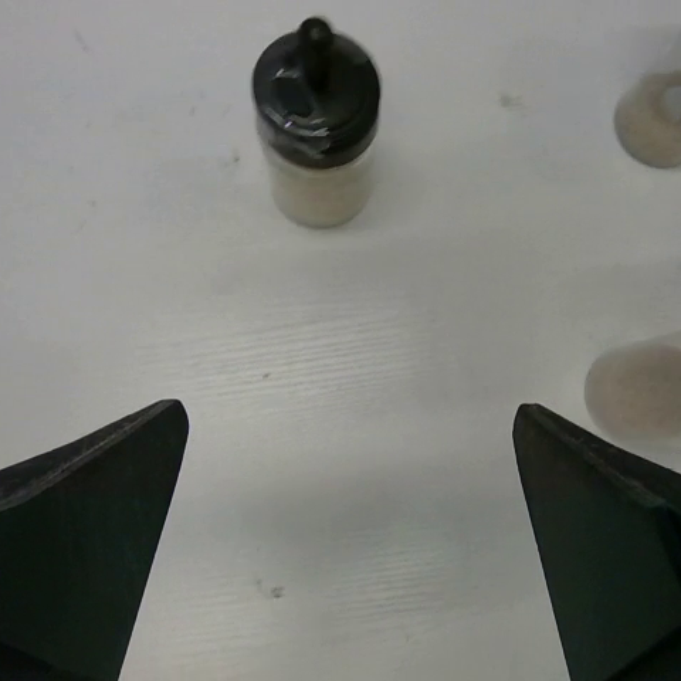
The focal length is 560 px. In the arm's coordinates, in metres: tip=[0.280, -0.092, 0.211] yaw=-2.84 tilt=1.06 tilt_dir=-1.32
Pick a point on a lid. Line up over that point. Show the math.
Lid: at (314, 77)
Spot straight below the gripper: (332, 431)
Gap right in the image ≈ -0.013 m
Gap up in the image ≈ 0.153 m
Image right, in the arm's axes = (cos(yaw), sin(yaw)) = (cos(-2.84), sin(-2.84)) = (-0.955, -0.297)
Image up, in the arm's axes = (-sin(yaw), cos(yaw)) = (0.297, -0.955)
Move = gap right × image right + gap up × image up = -0.013 × (-0.955, -0.297) + 0.153 × (0.297, -0.955) = (0.058, -0.142) m
Target = tip + move = (0.280, -0.092) + (0.058, -0.142) = (0.338, -0.234) m
Length of the move = √(0.058² + (-0.142)²) = 0.153 m
Already lined up (within 0.02 m)? 0.153 ≥ 0.02, so no
